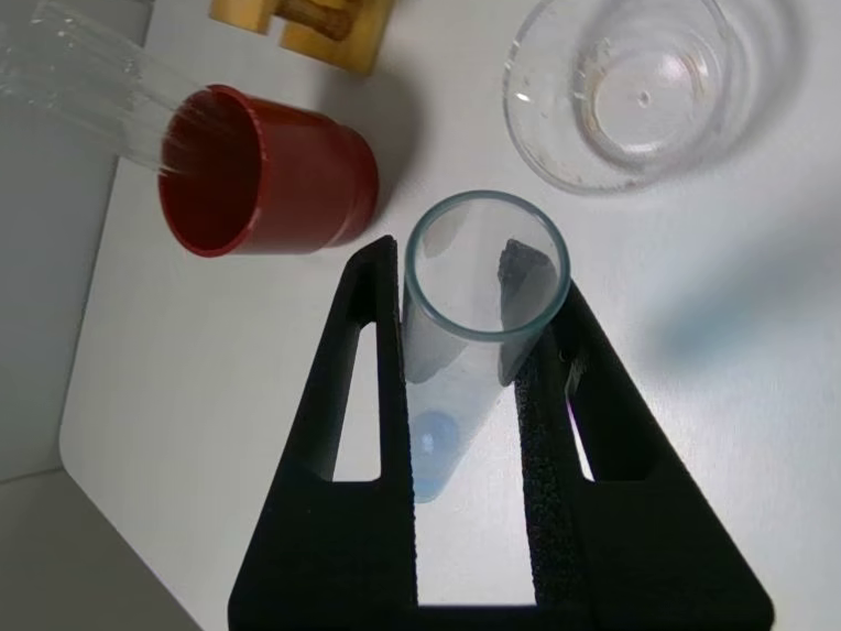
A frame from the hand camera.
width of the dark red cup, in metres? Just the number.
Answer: 0.071
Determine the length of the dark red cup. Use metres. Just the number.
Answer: 0.103
